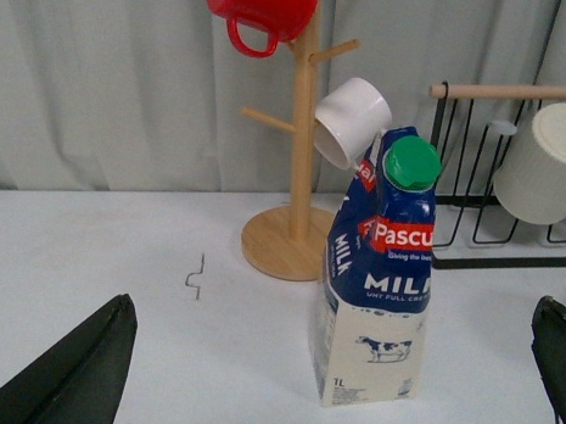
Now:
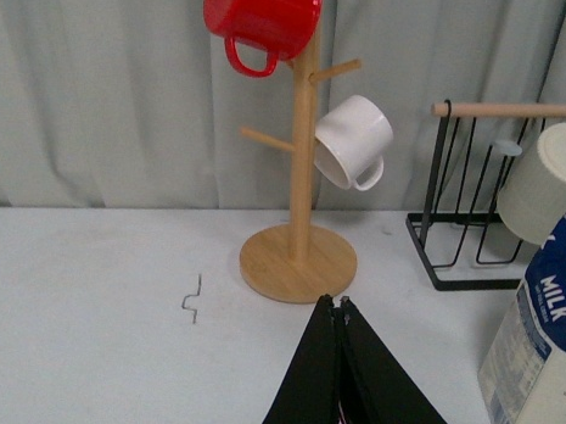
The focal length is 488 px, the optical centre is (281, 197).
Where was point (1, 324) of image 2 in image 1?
[11, 300]
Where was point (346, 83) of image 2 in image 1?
[345, 65]
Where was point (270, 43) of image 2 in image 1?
[271, 24]
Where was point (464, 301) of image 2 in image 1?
[459, 279]
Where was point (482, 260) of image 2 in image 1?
[479, 239]
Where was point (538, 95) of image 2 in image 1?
[535, 77]
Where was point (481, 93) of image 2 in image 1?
[479, 75]
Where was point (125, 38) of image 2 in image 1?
[129, 22]
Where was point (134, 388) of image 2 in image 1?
[140, 359]
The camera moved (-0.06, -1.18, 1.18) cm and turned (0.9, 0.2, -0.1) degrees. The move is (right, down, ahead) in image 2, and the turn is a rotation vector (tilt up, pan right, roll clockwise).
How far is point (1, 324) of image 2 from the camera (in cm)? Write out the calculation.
In image 1: (11, 300)
Lens distortion: small
Corrected for the turn = (11, 300) rotated by (-0.9, -0.2, 0.1) degrees = (8, 308)
Shift in y = 308 - 324 = -16 px
Pixels from centre = 308 - 197 = 111 px
Depth = (focal length * move down - pixels from centre * move ahead) / shift = (488 * (-1.18) - 111 * 1.18) / (-16) = (-575.84 - 130.98) / (-16) = -706.82 / (-16) = 44.2 cm
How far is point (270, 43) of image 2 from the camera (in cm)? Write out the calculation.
In image 1: (271, 24)
Lens distortion: small
Corrected for the turn = (271, 24) rotated by (-0.9, -0.2, 0.1) degrees = (270, 33)
Shift in y = 33 - 43 = -10 px
Pixels from centre = 33 - 197 = -164 px
Depth = (focal length * move down - pixels from centre * move ahead) / shift = (488 * (-1.18) - (-164) * 1.18) / (-10) = (-575.84 - (-193.52)) / (-10) = -382.32 / (-10) = 38.2 cm
